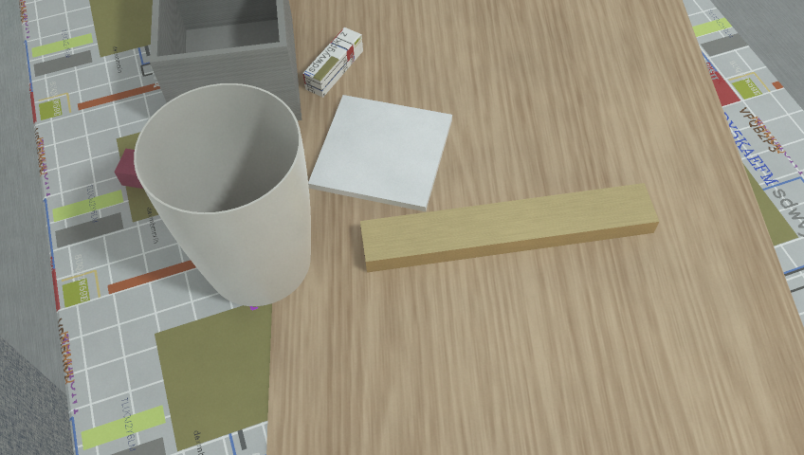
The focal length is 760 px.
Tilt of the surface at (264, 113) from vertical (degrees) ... 2
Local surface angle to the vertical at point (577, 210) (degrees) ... 90
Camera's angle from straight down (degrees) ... 32
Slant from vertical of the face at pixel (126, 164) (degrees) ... 90
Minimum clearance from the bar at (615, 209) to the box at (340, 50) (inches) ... 4.8
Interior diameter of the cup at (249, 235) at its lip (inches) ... 3.3
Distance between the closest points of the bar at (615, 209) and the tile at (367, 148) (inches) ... 0.4
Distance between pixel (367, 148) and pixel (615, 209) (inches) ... 6.8
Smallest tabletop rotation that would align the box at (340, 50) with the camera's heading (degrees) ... 33
